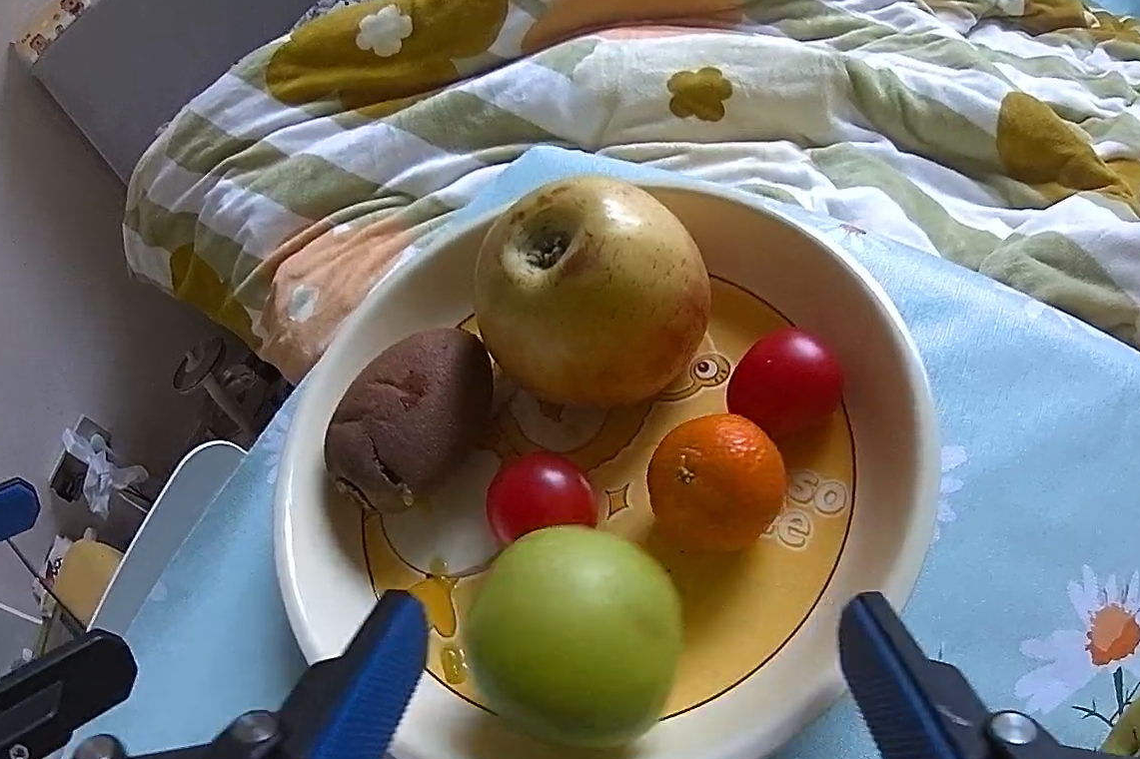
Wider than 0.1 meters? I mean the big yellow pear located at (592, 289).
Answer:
No
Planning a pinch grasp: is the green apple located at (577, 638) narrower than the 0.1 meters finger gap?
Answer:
Yes
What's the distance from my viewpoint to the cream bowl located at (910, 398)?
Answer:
0.149 meters
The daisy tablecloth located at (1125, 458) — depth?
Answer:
0.159 meters
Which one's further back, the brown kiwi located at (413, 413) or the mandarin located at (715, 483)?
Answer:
The brown kiwi
